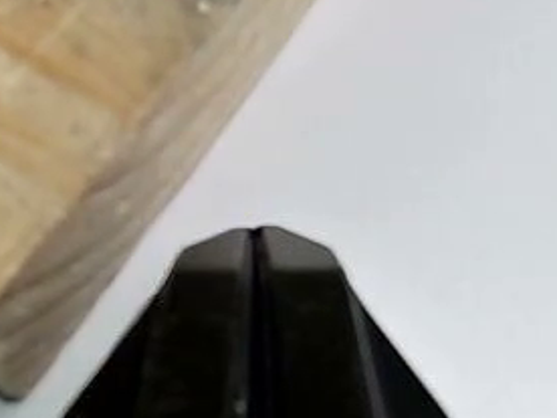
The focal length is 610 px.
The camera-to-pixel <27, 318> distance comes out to 8 centimeters.
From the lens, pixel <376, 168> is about 12 centimeters away.
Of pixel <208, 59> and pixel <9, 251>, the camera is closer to pixel <9, 251>.
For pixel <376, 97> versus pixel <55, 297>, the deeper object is pixel <376, 97>.
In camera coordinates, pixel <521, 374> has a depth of 10 centimeters.
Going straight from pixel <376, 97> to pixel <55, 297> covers 7 centimeters.
